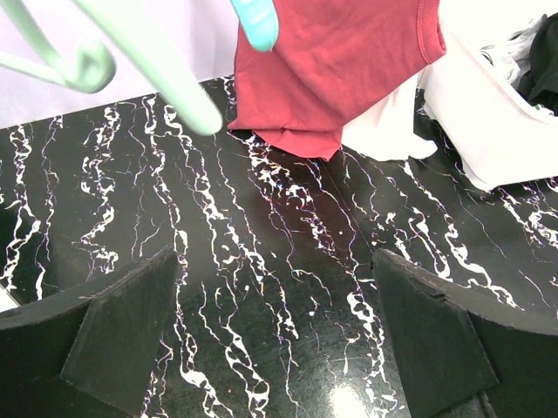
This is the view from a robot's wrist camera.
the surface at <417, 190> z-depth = 20.9 inches.
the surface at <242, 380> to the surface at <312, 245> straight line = 7.7 inches.
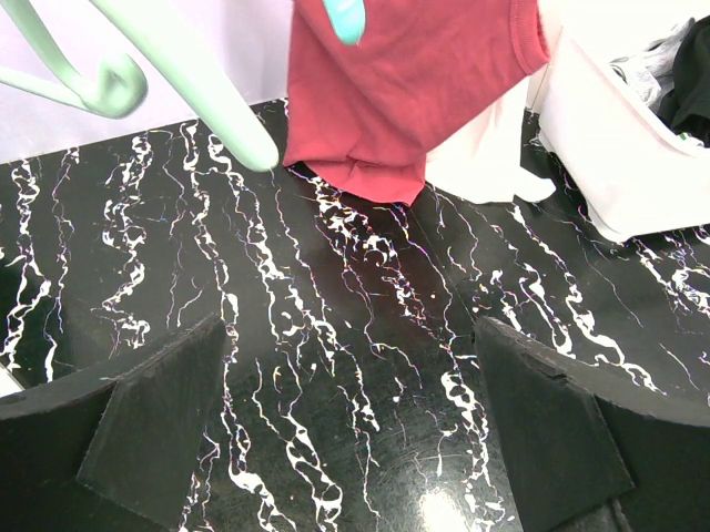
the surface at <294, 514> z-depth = 14.8 inches.
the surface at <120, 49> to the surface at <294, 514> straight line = 22.9 inches.
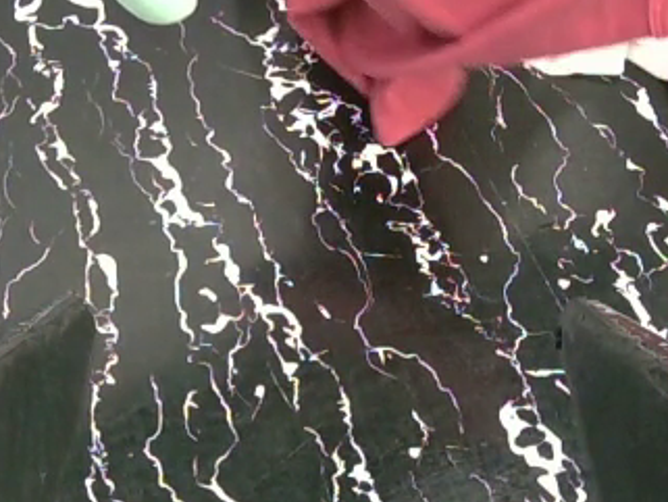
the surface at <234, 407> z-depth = 17.6 inches.
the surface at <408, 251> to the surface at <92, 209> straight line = 7.9 inches.
